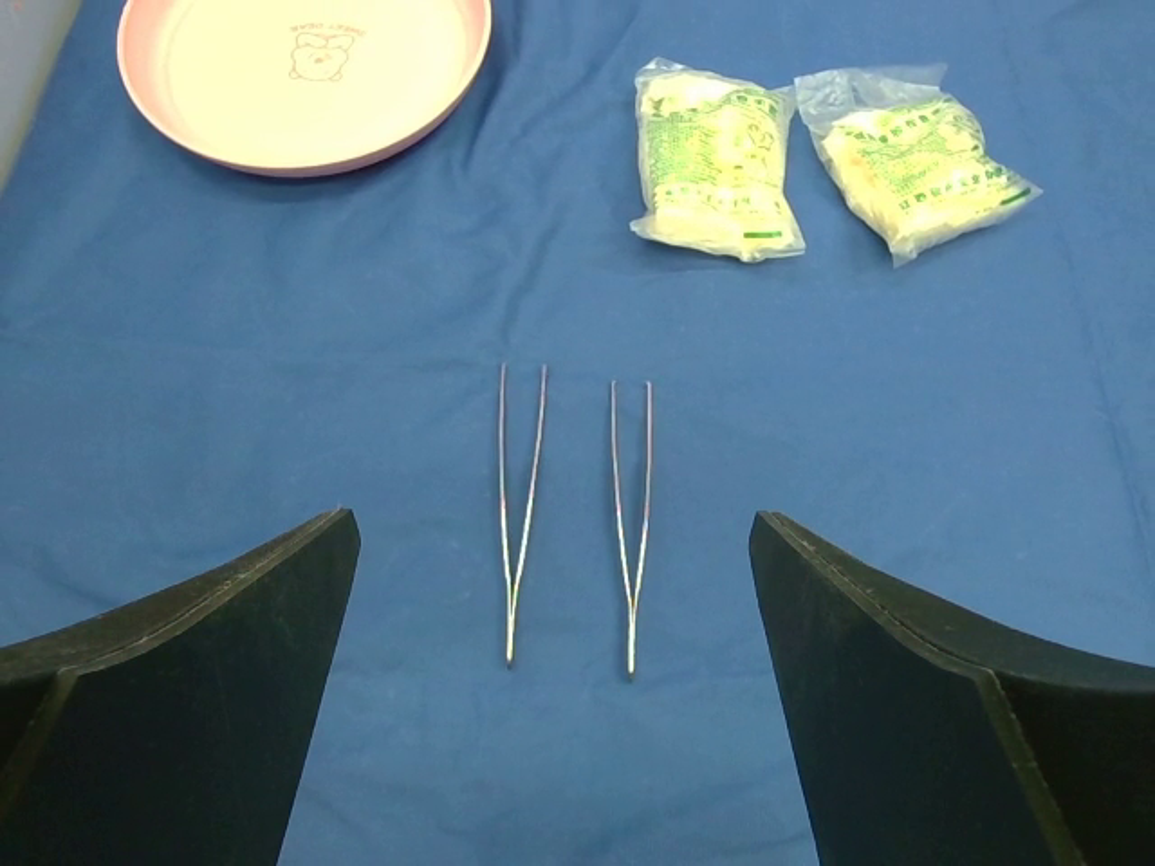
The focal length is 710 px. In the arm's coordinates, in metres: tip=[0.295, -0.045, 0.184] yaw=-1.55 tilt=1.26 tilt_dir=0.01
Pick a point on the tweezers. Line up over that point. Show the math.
Tweezers: pixel (511, 576)
Where the gripper would land: (560, 628)
Error right in the image ≈ -0.021 m
Error up in the image ≈ 0.021 m
Image right, in the arm's axes = (cos(yaw), sin(yaw)) = (cos(-1.55), sin(-1.55)) = (0.021, -1.000)
Image up, in the arm's axes = (-sin(yaw), cos(yaw)) = (1.000, 0.021)
Move = error right × image right + error up × image up = -0.021 × (0.021, -1.000) + 0.021 × (1.000, 0.021) = (0.021, 0.021) m
New position = tip + move = (0.295, -0.045) + (0.021, 0.021) = (0.316, -0.024) m
Length of the move = √(0.021² + 0.021²) = 0.030 m
Lined up already (within 0.02 m)? 0.030 ≥ 0.02, so no
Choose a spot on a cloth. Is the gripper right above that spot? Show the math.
Cloth: pixel (239, 356)
Where the gripper would land: (560, 628)
Error right in the image ≈ -0.156 m
Error up in the image ≈ 0.127 m
Image right, in the arm's axes = (cos(yaw), sin(yaw)) = (cos(-1.55), sin(-1.55)) = (0.021, -1.000)
Image up, in the arm's axes = (-sin(yaw), cos(yaw)) = (1.000, 0.021)
Move = error right × image right + error up × image up = -0.156 × (0.021, -1.000) + 0.127 × (1.000, 0.021) = (0.124, 0.159) m
New position = tip + move = (0.295, -0.045) + (0.124, 0.159) = (0.419, 0.114) m
Length of the move = √(0.124² + 0.159²) = 0.202 m
Lined up (within 0.02 m)? 0.202 ≥ 0.02, so no
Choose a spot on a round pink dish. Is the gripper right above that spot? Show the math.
Round pink dish: pixel (286, 89)
Where the gripper would land: (560, 628)
Error right in the image ≈ -0.160 m
Error up in the image ≈ 0.299 m
Image right, in the arm's axes = (cos(yaw), sin(yaw)) = (cos(-1.55), sin(-1.55)) = (0.021, -1.000)
Image up, in the arm's axes = (-sin(yaw), cos(yaw)) = (1.000, 0.021)
Move = error right × image right + error up × image up = -0.160 × (0.021, -1.000) + 0.299 × (1.000, 0.021) = (0.296, 0.166) m
New position = tip + move = (0.295, -0.045) + (0.296, 0.166) = (0.591, 0.121) m
Length of the move = √(0.296² + 0.166²) = 0.339 m
Lined up (within 0.02 m)? 0.339 ≥ 0.02, so no
